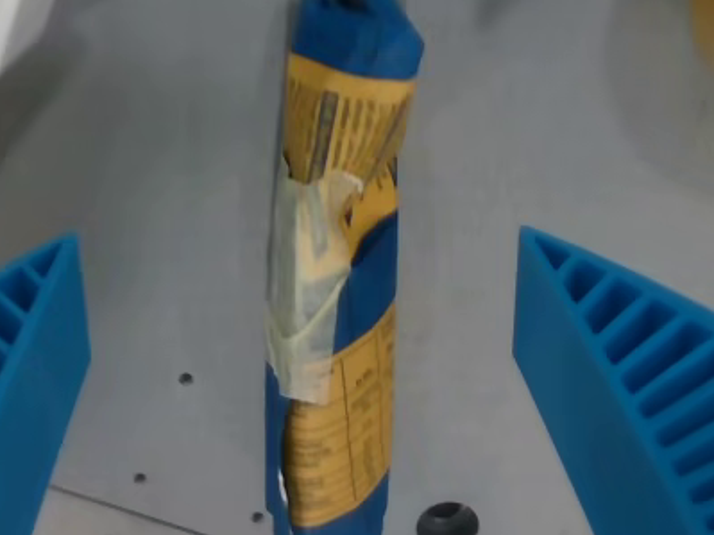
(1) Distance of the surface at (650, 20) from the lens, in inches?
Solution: about 10.0 inches
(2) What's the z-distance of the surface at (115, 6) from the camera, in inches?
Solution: about 9.6 inches
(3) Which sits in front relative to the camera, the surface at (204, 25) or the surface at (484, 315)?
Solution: the surface at (204, 25)
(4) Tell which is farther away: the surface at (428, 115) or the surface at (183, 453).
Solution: the surface at (183, 453)
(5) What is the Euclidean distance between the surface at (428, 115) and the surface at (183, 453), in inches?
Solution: about 4.6 inches
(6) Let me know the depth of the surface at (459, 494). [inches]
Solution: about 12.4 inches
